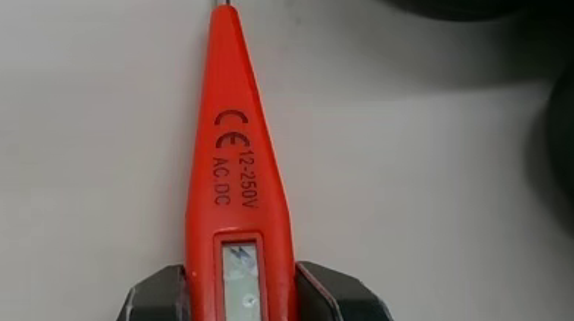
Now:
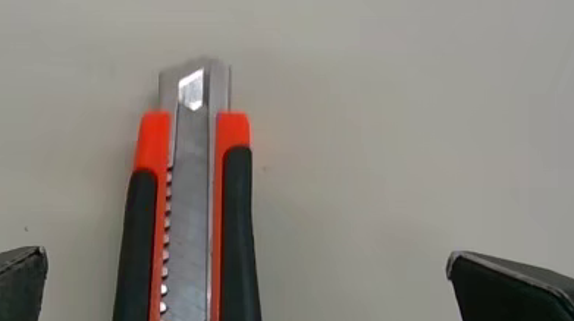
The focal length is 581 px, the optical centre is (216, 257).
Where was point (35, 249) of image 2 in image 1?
on the gripper
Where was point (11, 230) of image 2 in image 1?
out of view
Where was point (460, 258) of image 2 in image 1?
on the gripper
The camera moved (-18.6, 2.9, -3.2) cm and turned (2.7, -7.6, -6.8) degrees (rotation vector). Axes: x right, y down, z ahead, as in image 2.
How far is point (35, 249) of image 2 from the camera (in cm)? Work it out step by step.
Same point in image 1: it moves with the camera, so can't triangulate
Depth ≈ 9.3 cm
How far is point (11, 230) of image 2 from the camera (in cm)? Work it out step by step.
Same point in image 1: out of view, so can't triangulate
Depth ≈ 14.4 cm
